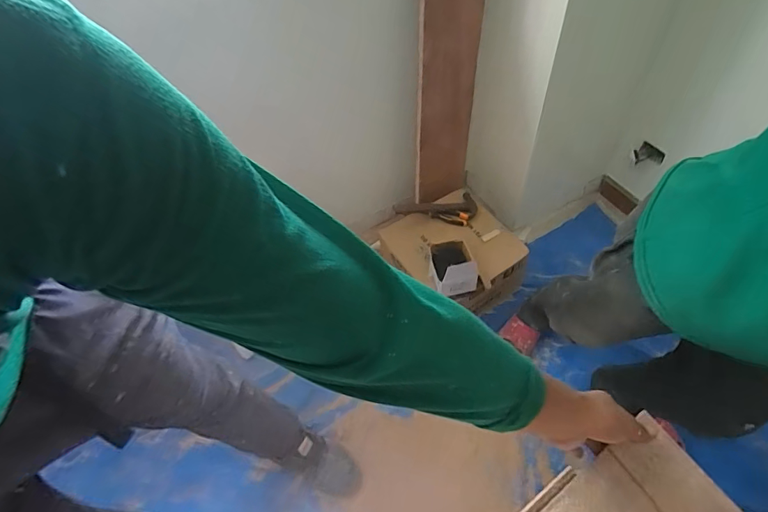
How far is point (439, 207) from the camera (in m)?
1.44
